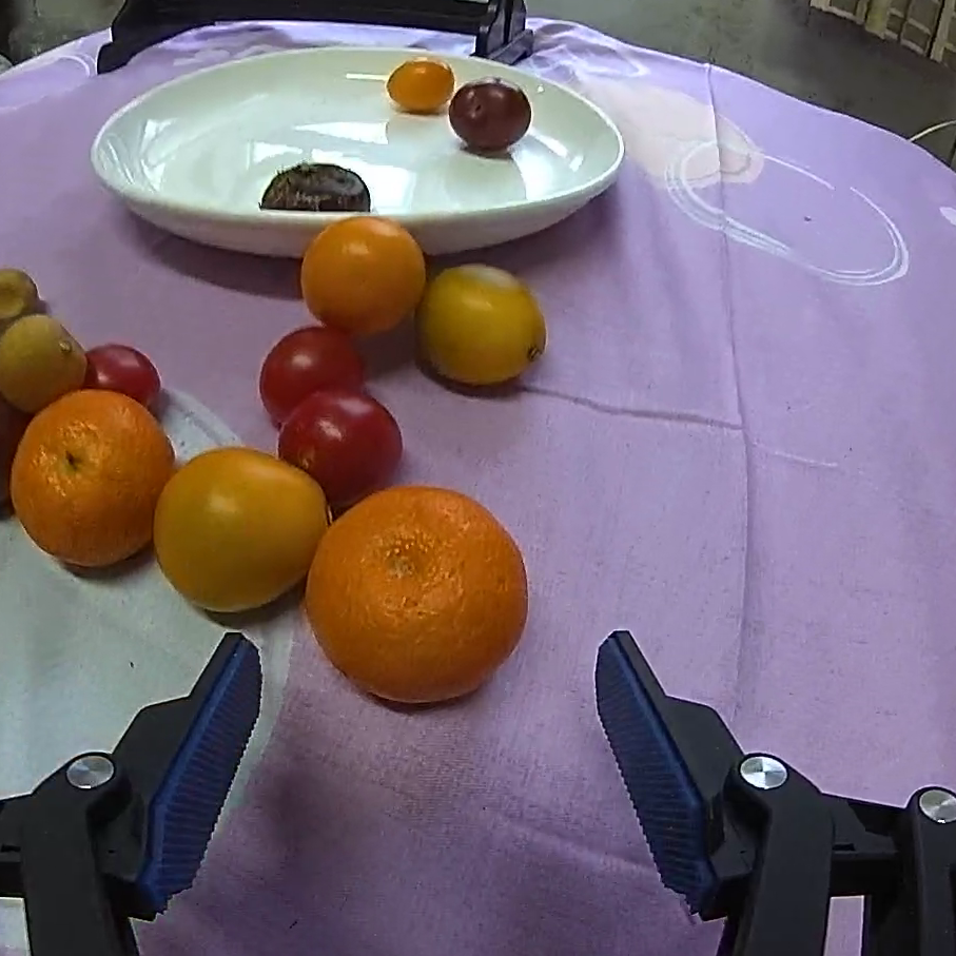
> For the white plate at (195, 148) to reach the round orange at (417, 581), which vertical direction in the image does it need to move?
Down
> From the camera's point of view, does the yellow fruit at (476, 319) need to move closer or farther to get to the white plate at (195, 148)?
Farther
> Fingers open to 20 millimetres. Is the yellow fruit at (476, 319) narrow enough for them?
No
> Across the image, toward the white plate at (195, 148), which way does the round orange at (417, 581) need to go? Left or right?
Left
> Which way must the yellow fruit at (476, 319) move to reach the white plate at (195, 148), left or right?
Left
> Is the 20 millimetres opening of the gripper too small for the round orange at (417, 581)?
Yes
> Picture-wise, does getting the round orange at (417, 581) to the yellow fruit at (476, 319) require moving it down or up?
Up
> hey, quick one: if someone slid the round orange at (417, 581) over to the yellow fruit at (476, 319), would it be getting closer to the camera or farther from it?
Farther
